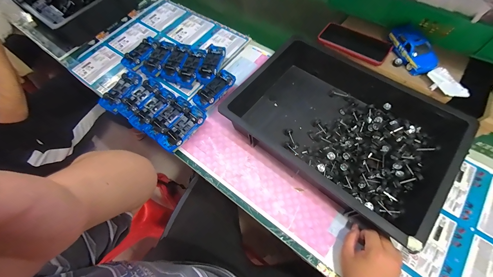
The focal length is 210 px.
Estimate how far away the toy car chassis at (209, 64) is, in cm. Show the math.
Edges: (218, 46), (202, 83)
Physical size ≈ 12.0 cm
Size in pixels = √((218 − 202)² + (83 − 46)²) = 40 px
Distance from the camera = focal length × physical size / size in pixels = 210 × 12.0 / 40 = 63.0 cm
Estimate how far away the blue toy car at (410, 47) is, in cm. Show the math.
Edges: (395, 27), (429, 71)
Physical size ≈ 12.8 cm
Size in pixels = √((429 − 395)² + (71 − 27)²) = 56 px
Distance from the camera = focal length × physical size / size in pixels = 210 × 12.8 / 56 = 48.0 cm
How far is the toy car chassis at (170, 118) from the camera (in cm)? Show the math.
Edges: (145, 132), (182, 98)
Physical size ≈ 13.0 cm
Size in pixels = √((182 − 145)² + (132 − 98)²) = 50 px
Distance from the camera = focal length × physical size / size in pixels = 210 × 13.0 / 50 = 54.6 cm
